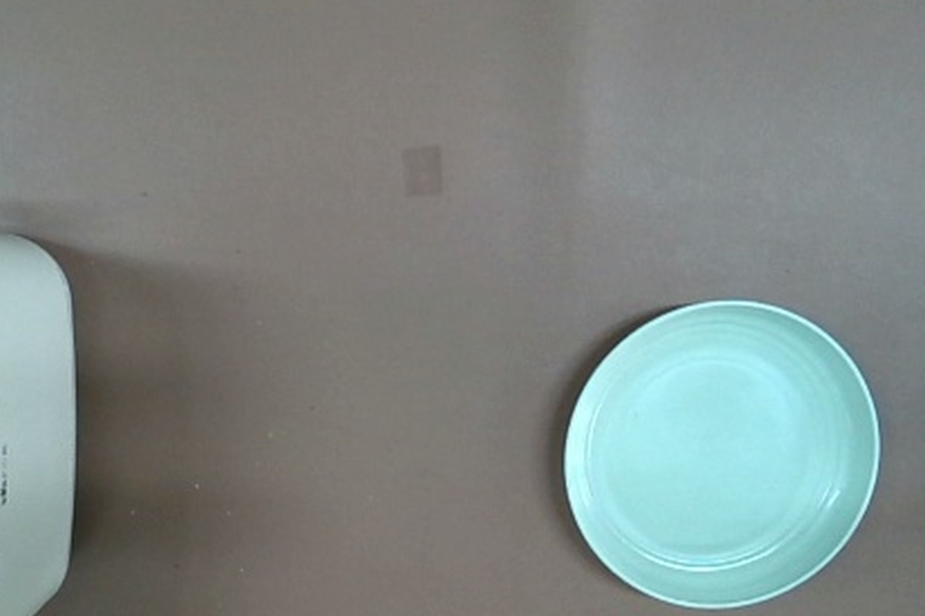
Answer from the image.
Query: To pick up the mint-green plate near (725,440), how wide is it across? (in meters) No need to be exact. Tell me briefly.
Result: Side to side, the width of the mint-green plate near (725,440) is about 0.20 meters.
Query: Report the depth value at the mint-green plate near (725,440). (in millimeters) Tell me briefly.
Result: From the viewpoint of this photo, the mint-green plate near (725,440) is 558 millimeters away.
